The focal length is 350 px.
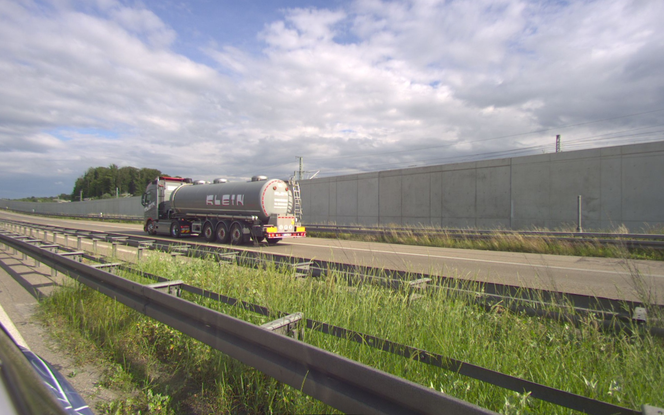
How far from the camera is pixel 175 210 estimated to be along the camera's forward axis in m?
21.8

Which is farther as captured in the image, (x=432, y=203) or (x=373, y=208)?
(x=373, y=208)

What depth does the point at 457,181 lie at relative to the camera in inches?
958

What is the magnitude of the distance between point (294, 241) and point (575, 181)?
16469mm

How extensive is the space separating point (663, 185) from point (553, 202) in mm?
4758

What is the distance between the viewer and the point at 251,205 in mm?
16306

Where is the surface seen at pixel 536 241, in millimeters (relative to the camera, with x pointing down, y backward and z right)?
(1573, -15658, 9522)

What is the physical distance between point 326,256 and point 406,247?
639 cm

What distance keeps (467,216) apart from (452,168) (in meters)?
3.49

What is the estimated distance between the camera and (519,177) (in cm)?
2178

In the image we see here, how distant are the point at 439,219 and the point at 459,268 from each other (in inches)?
623

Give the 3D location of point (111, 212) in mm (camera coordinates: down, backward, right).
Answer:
(1101, -64984, -40463)

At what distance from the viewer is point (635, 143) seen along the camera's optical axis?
1819cm

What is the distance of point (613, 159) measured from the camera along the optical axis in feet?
61.4

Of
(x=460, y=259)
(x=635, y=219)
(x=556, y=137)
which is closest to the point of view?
(x=460, y=259)

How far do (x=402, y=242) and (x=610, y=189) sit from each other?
11503 millimetres

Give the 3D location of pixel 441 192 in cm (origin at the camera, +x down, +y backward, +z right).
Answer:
(-97, -2511, 835)

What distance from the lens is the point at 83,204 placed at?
7276 cm

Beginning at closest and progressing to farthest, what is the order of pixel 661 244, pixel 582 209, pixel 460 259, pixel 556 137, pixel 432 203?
1. pixel 460 259
2. pixel 661 244
3. pixel 582 209
4. pixel 432 203
5. pixel 556 137

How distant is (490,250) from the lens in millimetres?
16659

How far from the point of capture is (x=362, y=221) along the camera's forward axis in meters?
29.6

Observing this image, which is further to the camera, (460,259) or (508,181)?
(508,181)

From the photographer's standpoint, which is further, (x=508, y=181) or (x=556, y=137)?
(x=556, y=137)
